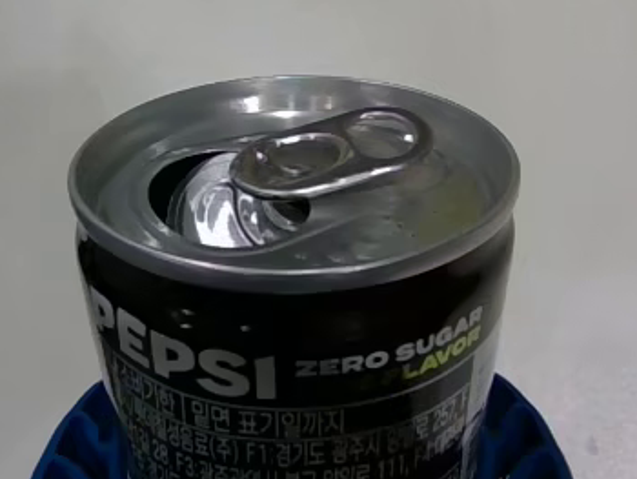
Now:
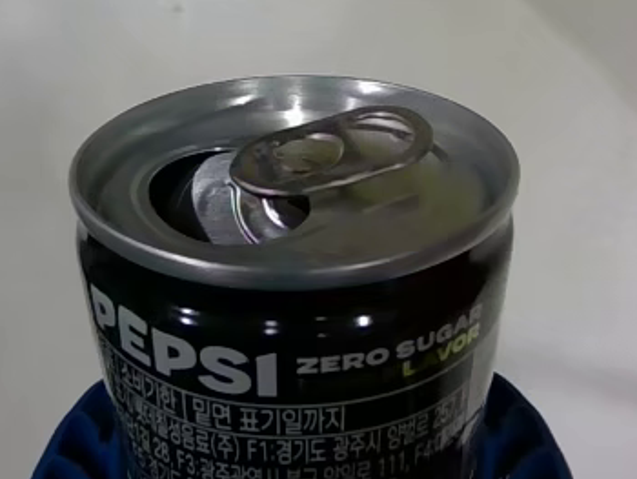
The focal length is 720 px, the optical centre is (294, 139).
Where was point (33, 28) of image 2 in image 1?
out of view
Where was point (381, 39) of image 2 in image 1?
out of view
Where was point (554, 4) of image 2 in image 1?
out of view
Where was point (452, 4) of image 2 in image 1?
out of view
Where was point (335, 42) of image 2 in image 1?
out of view
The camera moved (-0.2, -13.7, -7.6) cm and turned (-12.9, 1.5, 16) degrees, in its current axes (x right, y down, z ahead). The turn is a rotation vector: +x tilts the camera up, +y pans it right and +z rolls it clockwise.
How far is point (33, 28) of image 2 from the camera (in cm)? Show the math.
Same point in image 1: out of view, so can't triangulate
Depth by eye: about 45.6 cm
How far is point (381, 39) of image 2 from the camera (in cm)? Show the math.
Same point in image 1: out of view, so can't triangulate
Depth by eye: about 38.9 cm
